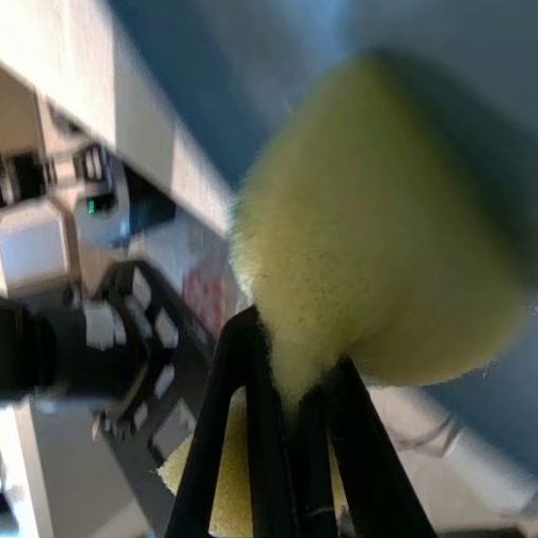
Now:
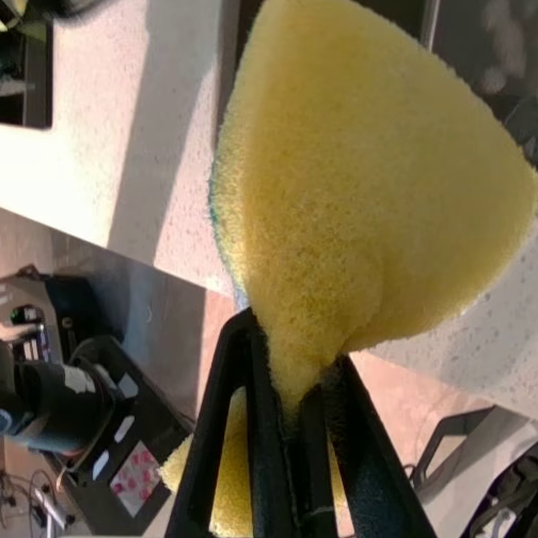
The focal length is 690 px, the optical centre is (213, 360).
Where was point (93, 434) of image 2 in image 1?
[129, 388]
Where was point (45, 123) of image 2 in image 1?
out of view
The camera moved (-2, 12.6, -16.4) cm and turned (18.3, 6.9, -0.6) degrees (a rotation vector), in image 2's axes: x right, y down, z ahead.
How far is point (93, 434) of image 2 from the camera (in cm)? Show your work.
Same point in image 1: (129, 388)
Lens distortion: small
Corrected for the turn = (129, 388) rotated by (-18.3, -6.9, 0.6) degrees = (32, 622)
Shift in y = 622 - 434 = 188 px
Pixels from centre = 622 - 360 = 262 px
Depth = (focal length * move down - pixels from centre * move ahead) / shift = (690 * 12.6 - 262 * (-16.4)) / 188 = (8694 - (-4296.8)) / 188 = 12990.8 / 188 = 69.1 cm
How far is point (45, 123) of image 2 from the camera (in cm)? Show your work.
Same point in image 1: out of view, so can't triangulate
Depth: about 74.6 cm
